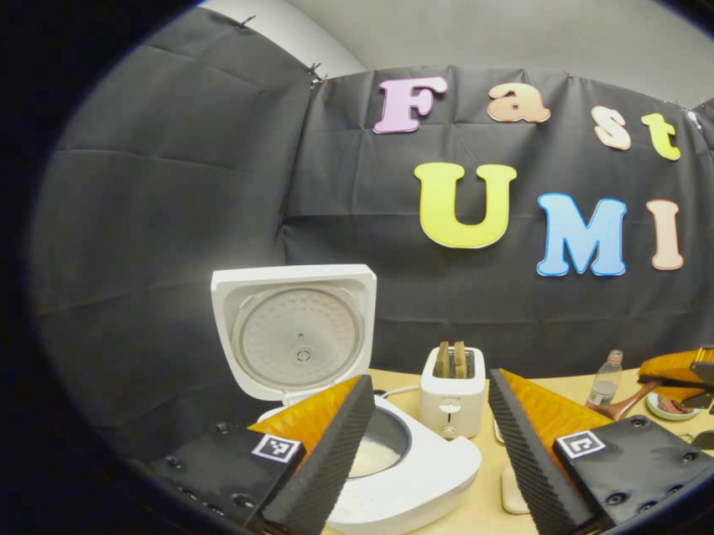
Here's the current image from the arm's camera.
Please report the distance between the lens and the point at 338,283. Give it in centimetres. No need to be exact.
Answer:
~40 cm
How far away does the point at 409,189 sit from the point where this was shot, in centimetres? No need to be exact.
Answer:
~89 cm
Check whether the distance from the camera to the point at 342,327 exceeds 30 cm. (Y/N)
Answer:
Y
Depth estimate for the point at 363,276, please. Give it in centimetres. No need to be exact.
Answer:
~41 cm
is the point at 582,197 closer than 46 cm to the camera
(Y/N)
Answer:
N
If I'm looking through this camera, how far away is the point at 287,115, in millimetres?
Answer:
~961 mm
